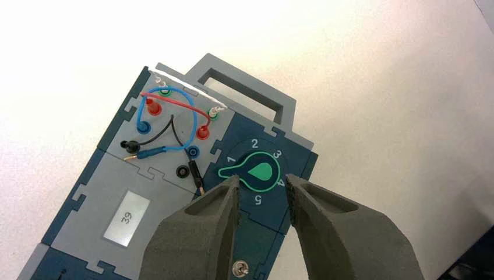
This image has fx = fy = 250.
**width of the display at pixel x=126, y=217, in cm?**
Looks like 2.6 cm.

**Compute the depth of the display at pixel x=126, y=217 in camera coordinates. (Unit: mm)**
The depth is 259 mm.

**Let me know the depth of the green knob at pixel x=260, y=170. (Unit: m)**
The camera is 0.269 m from the green knob at pixel x=260, y=170.

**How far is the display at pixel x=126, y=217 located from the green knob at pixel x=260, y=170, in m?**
About 0.146 m apart.

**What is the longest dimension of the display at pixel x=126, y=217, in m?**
It's about 0.051 m long.

